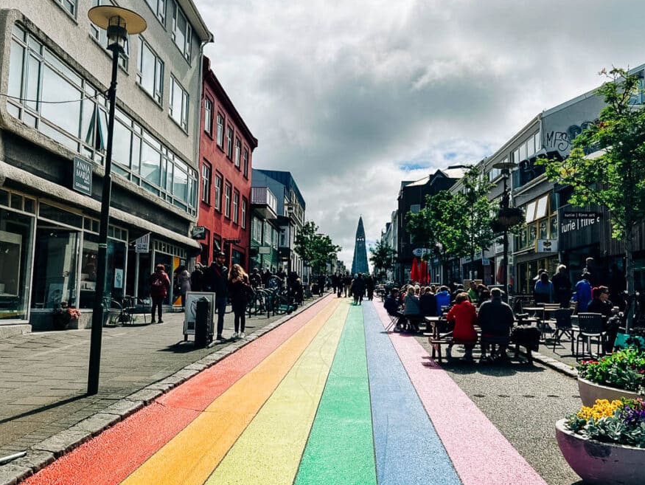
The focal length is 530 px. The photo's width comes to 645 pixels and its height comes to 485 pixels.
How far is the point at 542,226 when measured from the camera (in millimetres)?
33247

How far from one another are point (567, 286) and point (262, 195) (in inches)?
1081

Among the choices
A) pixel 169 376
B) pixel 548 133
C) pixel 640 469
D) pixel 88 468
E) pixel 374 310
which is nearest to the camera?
pixel 640 469

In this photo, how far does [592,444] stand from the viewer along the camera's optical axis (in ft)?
11.7

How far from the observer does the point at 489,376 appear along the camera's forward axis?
28.3 ft

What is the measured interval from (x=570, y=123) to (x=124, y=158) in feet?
93.2

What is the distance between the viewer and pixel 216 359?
9462 mm

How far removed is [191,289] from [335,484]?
57.8 feet

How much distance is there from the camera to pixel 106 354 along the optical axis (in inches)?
380

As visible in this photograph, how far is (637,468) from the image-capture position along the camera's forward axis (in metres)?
3.43

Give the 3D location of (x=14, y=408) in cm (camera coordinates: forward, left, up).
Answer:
(563, 325, -175)

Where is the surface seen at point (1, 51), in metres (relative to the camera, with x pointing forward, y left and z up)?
(10.62, 6.27, 3.73)

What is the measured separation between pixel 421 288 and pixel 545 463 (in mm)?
11972

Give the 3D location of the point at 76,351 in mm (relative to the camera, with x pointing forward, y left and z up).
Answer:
(10026, 4613, -2034)

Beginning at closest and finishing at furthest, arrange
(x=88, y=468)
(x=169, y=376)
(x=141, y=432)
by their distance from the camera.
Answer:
(x=88, y=468), (x=141, y=432), (x=169, y=376)

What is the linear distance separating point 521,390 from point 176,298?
1705 centimetres

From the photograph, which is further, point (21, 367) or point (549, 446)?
point (21, 367)

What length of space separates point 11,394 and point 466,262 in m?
47.6

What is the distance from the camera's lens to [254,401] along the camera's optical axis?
6.62 m

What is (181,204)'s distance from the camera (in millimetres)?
23273

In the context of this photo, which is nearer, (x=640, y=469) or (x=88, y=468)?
(x=640, y=469)

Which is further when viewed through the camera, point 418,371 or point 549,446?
point 418,371

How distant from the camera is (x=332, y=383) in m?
7.84
